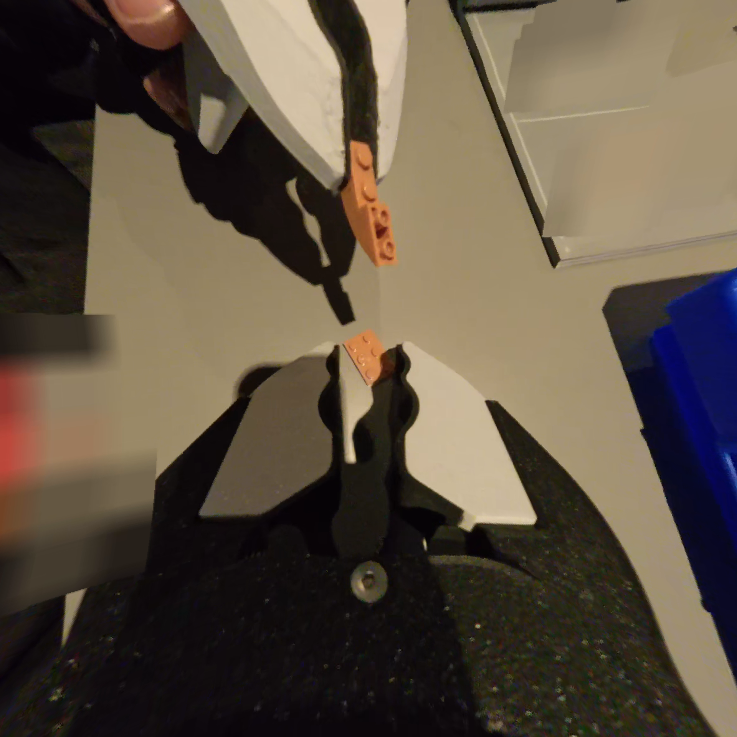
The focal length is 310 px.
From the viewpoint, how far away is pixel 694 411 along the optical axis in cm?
14.7

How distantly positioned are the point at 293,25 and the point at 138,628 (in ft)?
0.385

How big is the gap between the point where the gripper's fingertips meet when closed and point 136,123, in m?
0.183

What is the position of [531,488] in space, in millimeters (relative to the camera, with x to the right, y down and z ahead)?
(37, 27, 69)

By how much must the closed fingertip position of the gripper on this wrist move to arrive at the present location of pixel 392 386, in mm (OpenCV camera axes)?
(12, 18, 7)

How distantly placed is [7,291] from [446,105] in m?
0.279

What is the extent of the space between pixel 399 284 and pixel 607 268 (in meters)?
0.119

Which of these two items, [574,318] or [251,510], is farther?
[574,318]

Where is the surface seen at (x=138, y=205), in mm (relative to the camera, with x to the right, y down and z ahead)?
(-120, -85, 161)

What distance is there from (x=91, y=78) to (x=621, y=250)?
34.0cm

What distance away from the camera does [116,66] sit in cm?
18.3

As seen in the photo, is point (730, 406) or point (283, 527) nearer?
point (283, 527)

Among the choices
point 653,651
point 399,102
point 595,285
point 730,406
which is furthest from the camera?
point 595,285

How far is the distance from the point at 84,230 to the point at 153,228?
9.7cm

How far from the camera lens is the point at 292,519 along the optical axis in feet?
0.219

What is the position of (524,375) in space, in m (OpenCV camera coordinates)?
(0.079, 0.003, 0.157)

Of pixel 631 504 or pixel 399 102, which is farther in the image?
pixel 631 504

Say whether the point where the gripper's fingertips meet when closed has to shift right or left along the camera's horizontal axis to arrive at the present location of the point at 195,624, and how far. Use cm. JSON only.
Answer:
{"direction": "left", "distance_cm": 2.5}

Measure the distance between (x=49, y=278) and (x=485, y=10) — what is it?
324mm

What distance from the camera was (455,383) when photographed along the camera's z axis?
0.102m

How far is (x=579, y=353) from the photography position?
0.531 ft

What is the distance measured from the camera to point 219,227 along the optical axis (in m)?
0.162

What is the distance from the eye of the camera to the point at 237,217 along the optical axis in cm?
16.4

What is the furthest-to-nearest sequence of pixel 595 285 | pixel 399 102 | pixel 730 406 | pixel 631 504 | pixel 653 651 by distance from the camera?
pixel 595 285, pixel 631 504, pixel 730 406, pixel 399 102, pixel 653 651

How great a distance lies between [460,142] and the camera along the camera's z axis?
0.186 metres

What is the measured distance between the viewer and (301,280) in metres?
0.159

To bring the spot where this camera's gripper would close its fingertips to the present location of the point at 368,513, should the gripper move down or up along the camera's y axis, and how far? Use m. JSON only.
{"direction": "down", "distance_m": 0.074}
